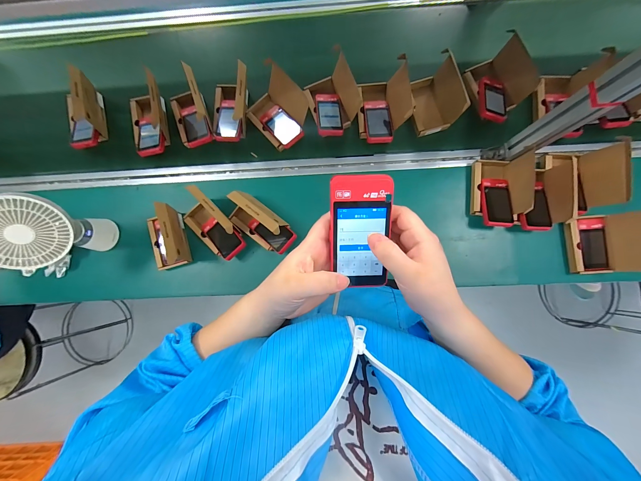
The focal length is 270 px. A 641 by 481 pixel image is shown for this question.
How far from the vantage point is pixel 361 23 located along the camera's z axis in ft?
2.645

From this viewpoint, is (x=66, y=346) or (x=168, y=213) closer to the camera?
(x=168, y=213)

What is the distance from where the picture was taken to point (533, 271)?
2.245 ft

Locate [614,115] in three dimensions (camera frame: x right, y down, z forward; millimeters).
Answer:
(815, -346, 761)

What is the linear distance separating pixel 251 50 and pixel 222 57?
9.6cm

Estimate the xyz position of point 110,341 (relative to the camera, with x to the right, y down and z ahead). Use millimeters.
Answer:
(-1182, 571, 1544)

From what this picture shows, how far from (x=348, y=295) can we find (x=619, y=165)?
2.322ft

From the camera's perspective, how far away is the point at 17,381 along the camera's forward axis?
1120 millimetres

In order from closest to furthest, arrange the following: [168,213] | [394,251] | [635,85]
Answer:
[394,251]
[635,85]
[168,213]

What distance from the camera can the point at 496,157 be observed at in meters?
0.703

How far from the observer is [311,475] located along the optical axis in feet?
0.541

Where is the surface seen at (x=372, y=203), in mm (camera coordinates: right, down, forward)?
(52, -37, 274)

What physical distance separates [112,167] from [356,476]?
0.896 meters

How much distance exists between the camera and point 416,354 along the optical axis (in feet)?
0.895

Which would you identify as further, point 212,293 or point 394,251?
point 212,293

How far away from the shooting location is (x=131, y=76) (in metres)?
0.797

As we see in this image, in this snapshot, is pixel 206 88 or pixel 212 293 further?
pixel 206 88

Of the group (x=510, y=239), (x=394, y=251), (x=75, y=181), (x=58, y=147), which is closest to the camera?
(x=394, y=251)

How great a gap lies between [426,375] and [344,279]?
0.378ft

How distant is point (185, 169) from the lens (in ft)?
2.465

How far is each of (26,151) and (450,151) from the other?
4.499 ft

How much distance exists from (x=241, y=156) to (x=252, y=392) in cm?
63.2

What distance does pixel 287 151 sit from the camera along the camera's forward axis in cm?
72.4
